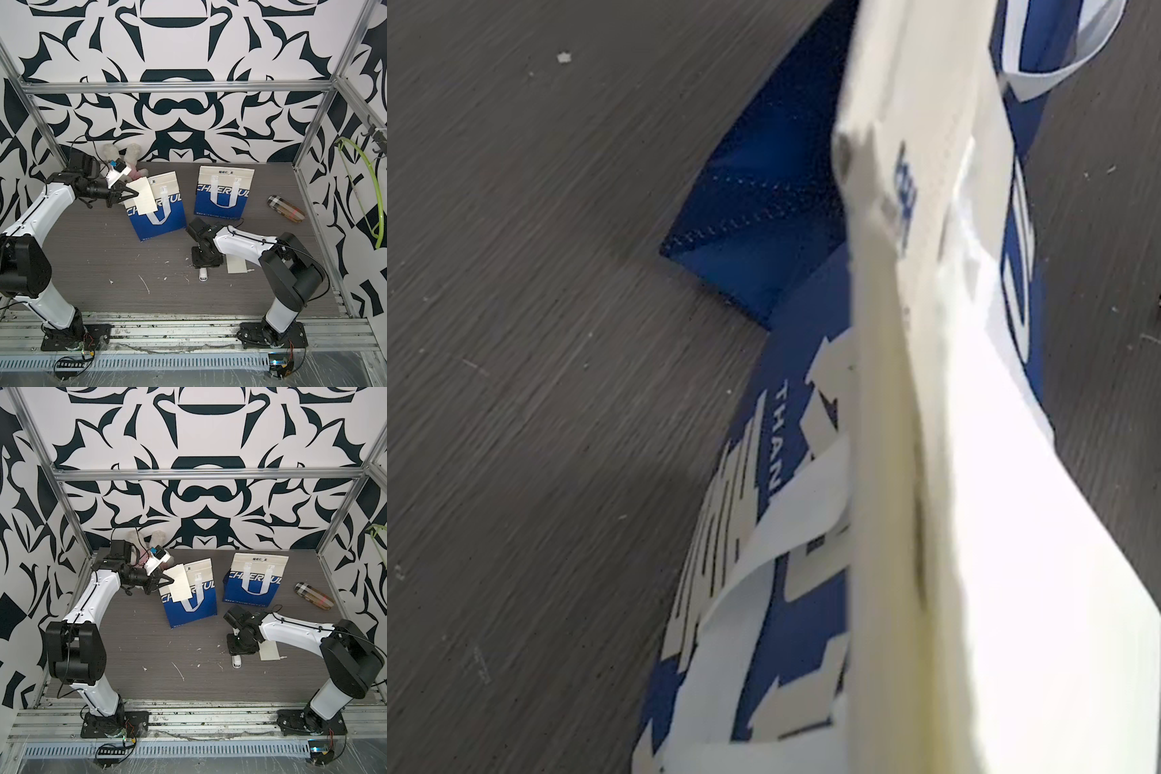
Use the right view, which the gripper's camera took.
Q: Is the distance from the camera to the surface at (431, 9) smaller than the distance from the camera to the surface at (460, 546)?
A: No.
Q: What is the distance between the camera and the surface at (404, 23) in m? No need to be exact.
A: About 0.48 meters.
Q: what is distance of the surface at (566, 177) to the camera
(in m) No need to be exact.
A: About 0.44 meters.
